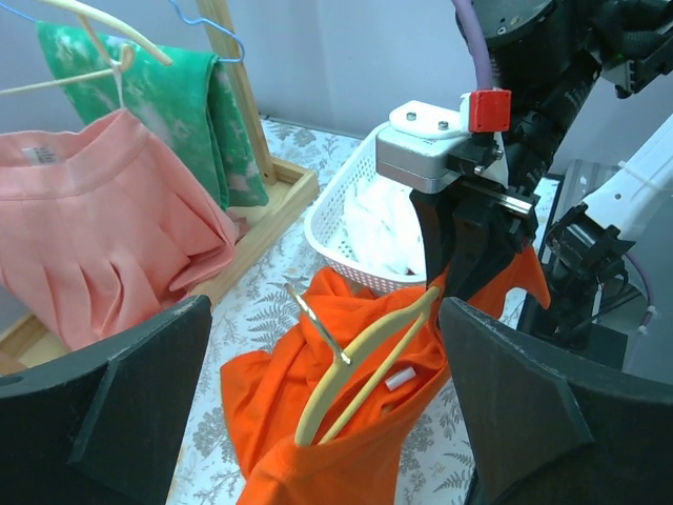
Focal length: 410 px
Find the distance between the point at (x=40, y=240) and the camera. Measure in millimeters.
532 millimeters.
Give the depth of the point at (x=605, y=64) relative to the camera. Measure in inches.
10.6 inches.
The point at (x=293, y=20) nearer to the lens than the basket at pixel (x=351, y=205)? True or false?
False.
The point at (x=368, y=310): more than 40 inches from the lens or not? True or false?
False.
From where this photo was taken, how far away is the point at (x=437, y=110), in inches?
8.7 inches.
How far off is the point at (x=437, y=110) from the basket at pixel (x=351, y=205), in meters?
0.491 meters.
